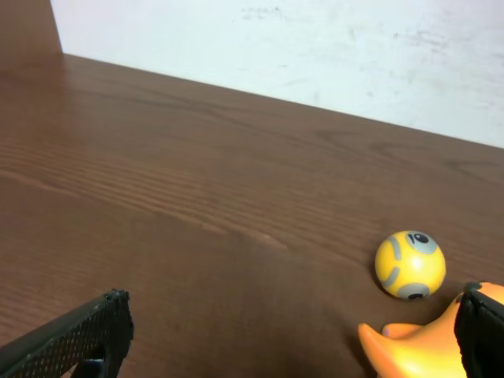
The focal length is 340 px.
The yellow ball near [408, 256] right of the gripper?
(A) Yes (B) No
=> A
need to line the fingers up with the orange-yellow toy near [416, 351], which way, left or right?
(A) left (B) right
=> B
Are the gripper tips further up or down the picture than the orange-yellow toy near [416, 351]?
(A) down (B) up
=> B
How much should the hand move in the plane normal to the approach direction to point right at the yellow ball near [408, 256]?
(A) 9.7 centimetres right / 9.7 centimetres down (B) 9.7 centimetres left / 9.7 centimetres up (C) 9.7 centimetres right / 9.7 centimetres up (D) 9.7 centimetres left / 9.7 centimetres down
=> A
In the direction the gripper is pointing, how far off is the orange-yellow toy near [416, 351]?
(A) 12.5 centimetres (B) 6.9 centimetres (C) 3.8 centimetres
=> B
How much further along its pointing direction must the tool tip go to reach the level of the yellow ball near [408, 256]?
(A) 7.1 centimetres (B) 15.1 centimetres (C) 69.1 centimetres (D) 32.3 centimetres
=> B
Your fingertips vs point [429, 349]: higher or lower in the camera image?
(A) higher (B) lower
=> A
